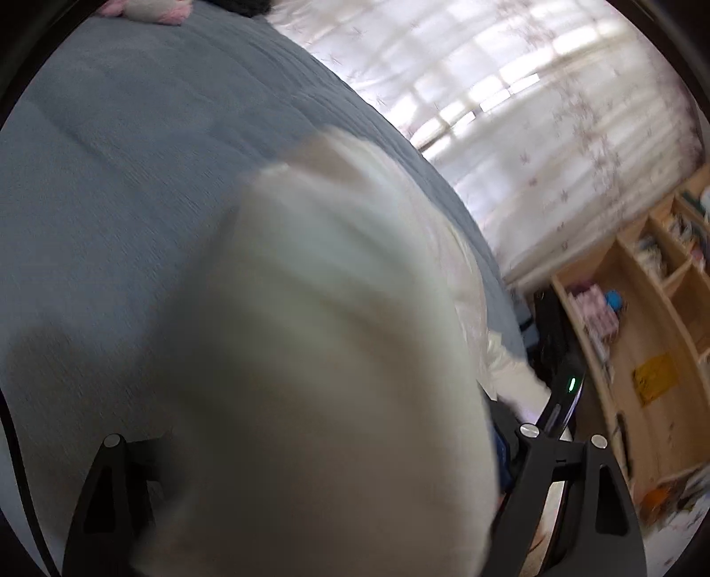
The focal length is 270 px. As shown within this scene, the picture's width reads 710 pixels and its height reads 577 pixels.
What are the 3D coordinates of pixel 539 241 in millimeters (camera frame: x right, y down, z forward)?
(815, -261, 979)

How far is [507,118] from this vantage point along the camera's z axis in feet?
2.495

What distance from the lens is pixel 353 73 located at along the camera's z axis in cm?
73.6

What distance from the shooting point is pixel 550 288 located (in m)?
1.025

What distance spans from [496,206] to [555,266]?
0.430m

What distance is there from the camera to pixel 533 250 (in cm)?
101.0

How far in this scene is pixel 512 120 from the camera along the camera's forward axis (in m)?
0.757

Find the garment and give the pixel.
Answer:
(337, 364)

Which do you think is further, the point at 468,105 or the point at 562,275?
the point at 562,275

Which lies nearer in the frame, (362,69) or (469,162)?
(362,69)

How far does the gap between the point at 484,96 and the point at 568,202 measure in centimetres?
57.5

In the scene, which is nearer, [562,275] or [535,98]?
[535,98]

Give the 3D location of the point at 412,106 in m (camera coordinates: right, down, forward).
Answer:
(0.227, -0.725, 0.821)

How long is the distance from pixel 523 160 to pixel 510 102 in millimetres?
249

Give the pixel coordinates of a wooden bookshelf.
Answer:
(644, 355)

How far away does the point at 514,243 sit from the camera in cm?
103.3

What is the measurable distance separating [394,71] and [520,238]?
850 mm

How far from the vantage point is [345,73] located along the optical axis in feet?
2.423

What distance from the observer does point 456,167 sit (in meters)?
0.955
